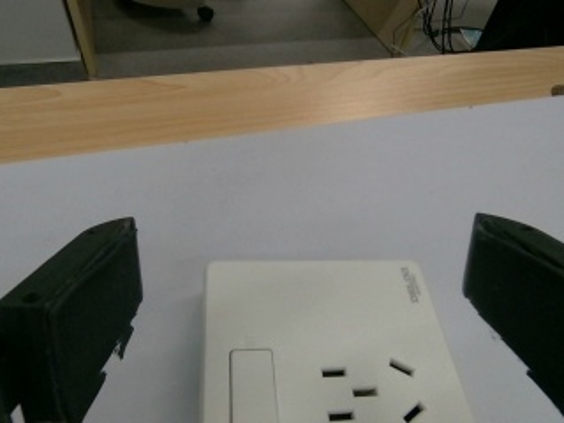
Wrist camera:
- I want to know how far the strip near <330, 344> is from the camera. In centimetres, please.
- I'd estimate 13.0 centimetres.
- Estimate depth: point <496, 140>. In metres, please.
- It's about 0.258 metres away.
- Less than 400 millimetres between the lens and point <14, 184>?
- Yes.
